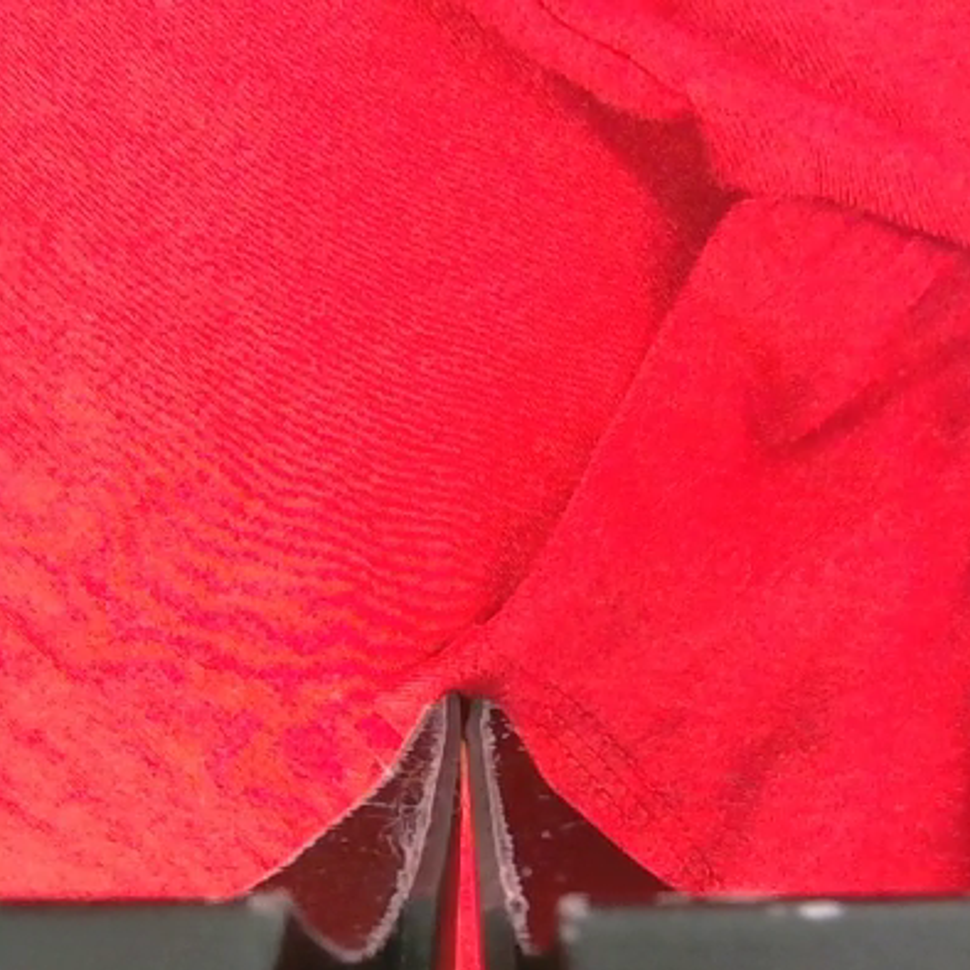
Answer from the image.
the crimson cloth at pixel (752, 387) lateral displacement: right by 4.1 centimetres
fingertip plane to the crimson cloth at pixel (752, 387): 2.9 centimetres
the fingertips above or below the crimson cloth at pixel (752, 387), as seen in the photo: below
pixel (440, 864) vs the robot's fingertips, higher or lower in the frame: lower
